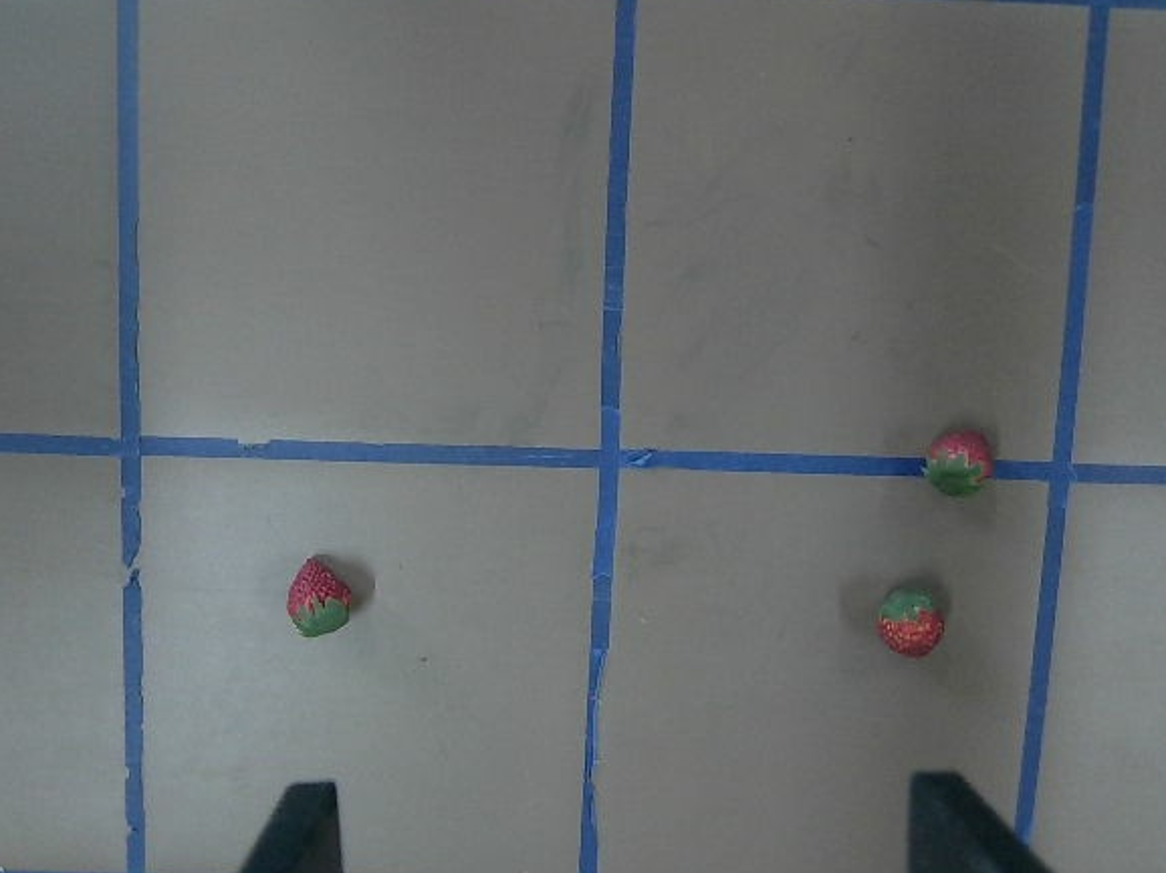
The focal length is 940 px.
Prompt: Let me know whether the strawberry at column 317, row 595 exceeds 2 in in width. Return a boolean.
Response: False

